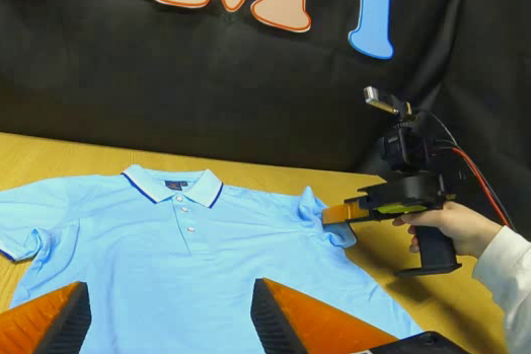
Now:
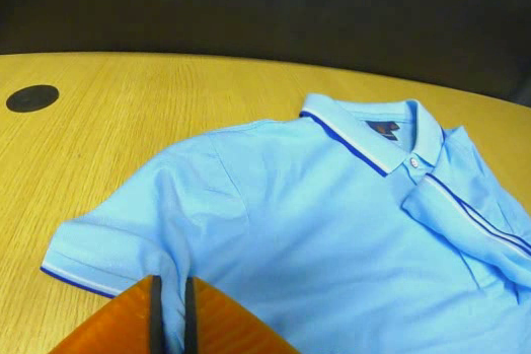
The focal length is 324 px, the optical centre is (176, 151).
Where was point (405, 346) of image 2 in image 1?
[125, 267]
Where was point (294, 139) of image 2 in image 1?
[109, 184]
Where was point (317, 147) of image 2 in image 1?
[120, 188]
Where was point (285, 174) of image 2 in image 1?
[91, 198]
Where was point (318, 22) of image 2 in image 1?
[153, 122]
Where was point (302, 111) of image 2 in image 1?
[122, 172]
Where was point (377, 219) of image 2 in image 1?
[136, 220]
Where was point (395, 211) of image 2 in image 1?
[151, 218]
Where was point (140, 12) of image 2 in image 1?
[45, 112]
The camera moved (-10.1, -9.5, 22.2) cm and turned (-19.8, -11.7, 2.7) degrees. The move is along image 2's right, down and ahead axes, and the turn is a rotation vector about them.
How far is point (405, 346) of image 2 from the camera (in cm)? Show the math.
Same point in image 1: (125, 267)
Lens distortion: too large to triangulate
Estimated depth ≈ 10.6 cm
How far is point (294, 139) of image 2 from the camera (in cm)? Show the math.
Same point in image 1: (109, 184)
Lens distortion: too large to triangulate
Estimated depth ≈ 24.9 cm
